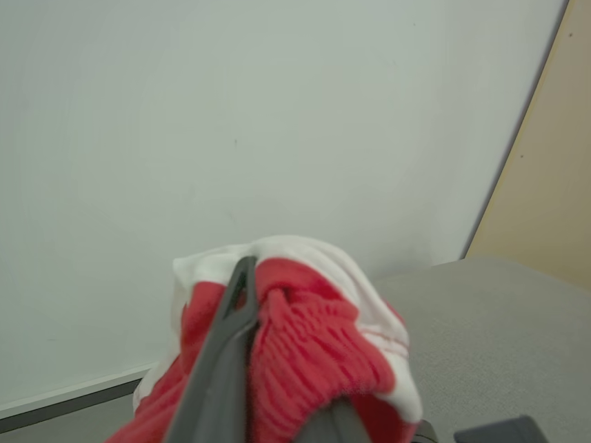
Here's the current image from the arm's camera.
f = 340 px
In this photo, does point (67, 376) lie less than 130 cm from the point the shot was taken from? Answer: Yes.
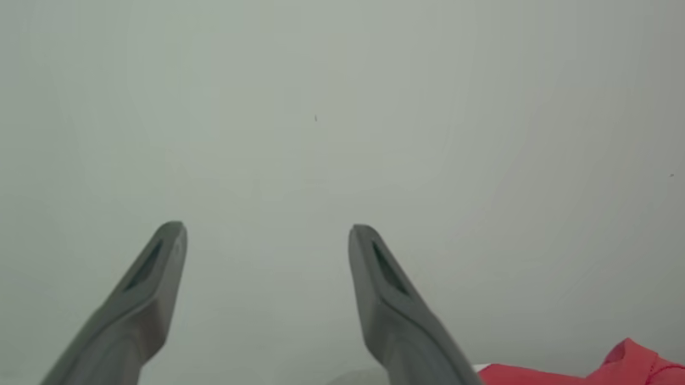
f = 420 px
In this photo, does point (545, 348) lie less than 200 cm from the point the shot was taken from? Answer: Yes.
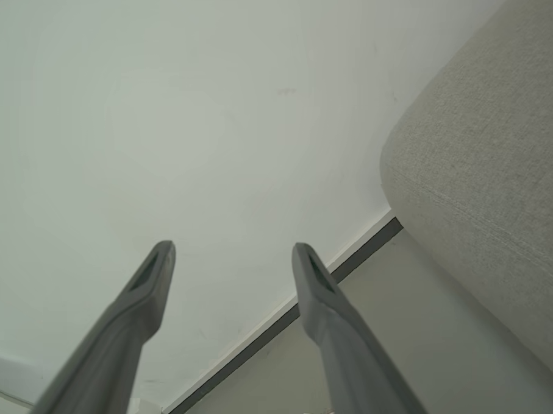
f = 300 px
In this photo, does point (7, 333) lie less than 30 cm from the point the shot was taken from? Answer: No.
